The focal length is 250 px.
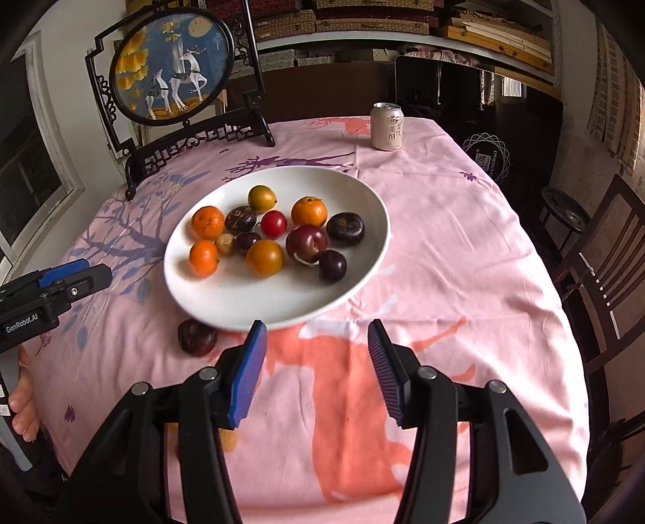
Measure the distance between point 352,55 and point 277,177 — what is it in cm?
108.7

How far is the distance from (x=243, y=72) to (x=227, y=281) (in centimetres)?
126.5

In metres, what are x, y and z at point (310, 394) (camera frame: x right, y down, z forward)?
(-0.007, 0.101, 0.173)

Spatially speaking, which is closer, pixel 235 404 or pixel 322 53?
pixel 235 404

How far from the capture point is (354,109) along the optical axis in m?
1.002

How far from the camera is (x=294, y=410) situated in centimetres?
16.6

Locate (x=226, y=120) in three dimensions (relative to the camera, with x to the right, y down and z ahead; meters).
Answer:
(-0.221, -0.342, 0.494)

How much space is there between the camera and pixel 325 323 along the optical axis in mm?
212

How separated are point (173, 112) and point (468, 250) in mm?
636

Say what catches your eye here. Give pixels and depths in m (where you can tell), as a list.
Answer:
- drink can (388, 125): 0.398 m
- white plate (249, 301): 0.230 m
- red tomato (274, 223): 0.268 m
- plum (306, 244): 0.230 m
- wooden chair (604, 258)
- dark fruit (198, 336): 0.196 m

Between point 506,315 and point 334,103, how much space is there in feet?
3.777

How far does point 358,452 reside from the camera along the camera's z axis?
0.452 feet

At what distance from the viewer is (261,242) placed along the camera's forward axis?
233mm

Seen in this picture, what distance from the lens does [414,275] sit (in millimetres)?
233

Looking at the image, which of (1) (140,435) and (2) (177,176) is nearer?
(1) (140,435)

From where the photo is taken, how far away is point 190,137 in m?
0.488

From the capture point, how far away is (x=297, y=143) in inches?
19.61

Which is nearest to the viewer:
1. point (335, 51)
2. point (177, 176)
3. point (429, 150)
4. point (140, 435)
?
point (140, 435)
